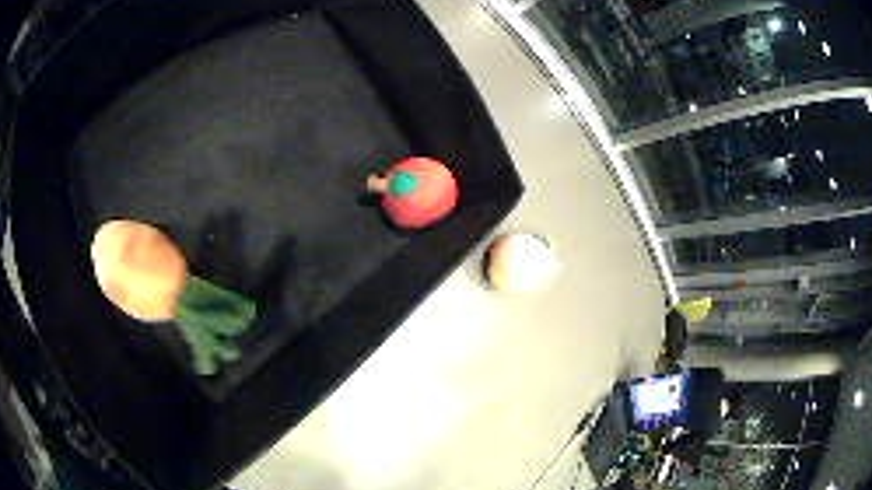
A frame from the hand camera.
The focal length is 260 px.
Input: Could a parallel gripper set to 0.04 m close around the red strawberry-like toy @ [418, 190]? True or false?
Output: False
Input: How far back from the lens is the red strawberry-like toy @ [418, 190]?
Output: About 26.0 cm from the camera.
